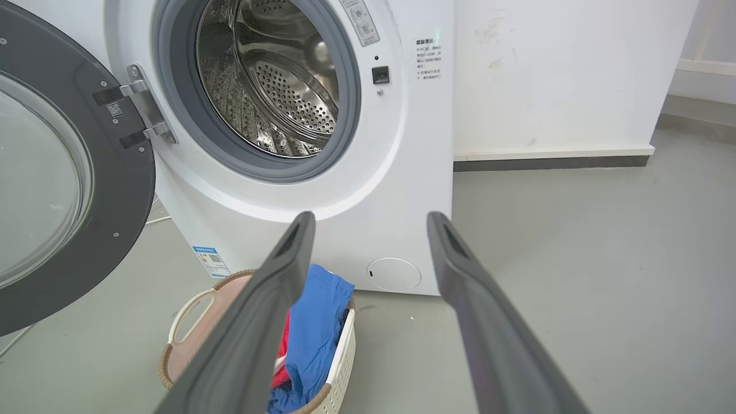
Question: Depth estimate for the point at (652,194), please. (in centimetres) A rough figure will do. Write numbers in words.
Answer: Eighty centimetres.

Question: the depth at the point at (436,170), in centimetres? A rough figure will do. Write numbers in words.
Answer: Forty-three centimetres.

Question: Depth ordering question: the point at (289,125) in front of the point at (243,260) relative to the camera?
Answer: No.

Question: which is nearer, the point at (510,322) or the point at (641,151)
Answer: The point at (510,322).

